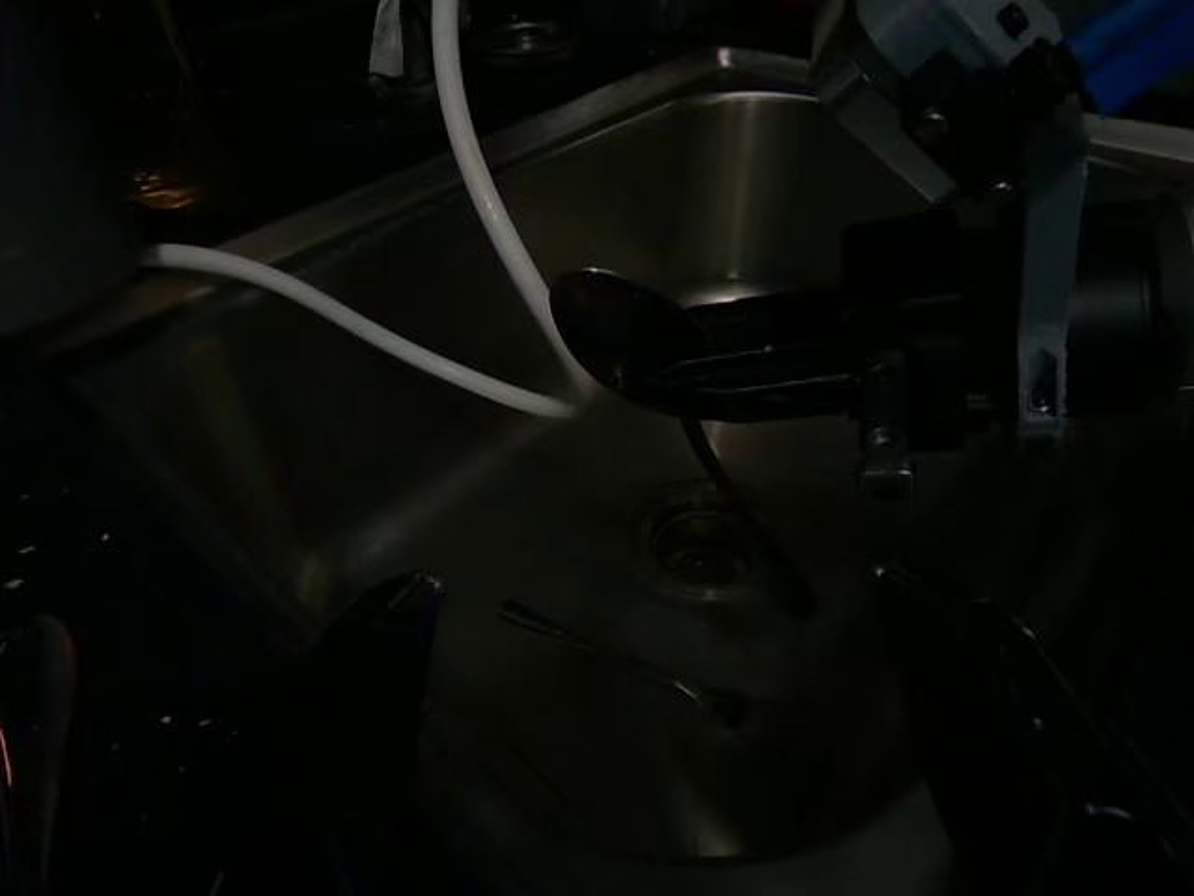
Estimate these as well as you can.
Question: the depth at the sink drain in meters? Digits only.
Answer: 0.492

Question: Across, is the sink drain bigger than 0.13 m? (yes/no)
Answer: No

